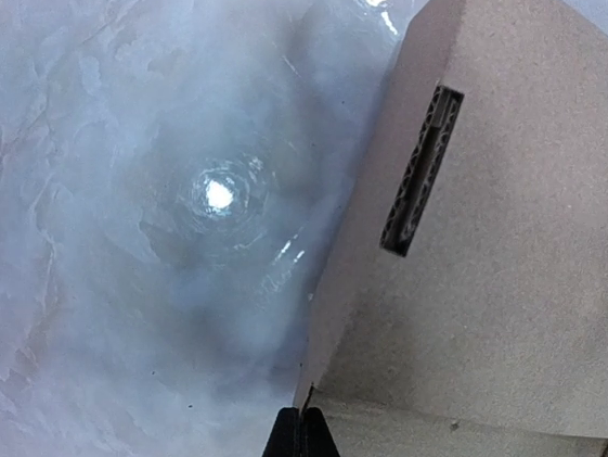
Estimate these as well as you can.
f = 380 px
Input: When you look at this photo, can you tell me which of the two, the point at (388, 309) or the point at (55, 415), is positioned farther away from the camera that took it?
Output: the point at (55, 415)
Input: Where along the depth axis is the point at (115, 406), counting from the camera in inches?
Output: 4.9 inches
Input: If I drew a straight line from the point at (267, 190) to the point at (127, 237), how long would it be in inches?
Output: 1.9 inches
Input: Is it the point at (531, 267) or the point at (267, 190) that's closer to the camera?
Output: the point at (531, 267)
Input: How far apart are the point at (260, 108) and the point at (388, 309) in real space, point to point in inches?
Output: 2.8 inches
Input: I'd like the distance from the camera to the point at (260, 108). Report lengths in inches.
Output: 4.4 inches
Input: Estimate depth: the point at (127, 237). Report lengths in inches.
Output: 4.6 inches
